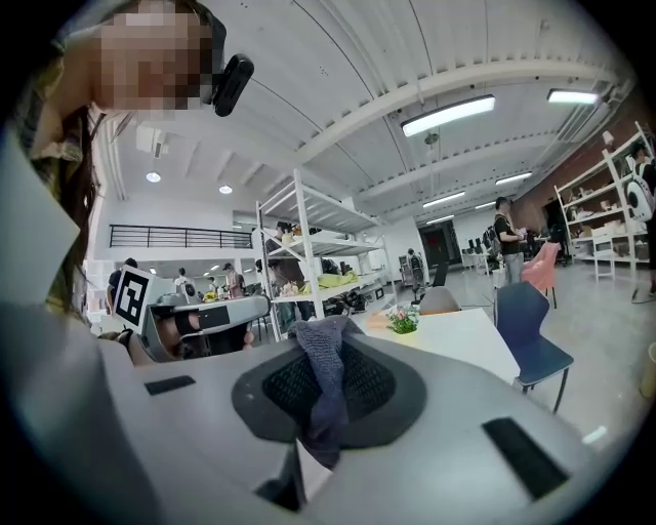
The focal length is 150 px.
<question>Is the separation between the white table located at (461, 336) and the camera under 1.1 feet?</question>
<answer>No.</answer>
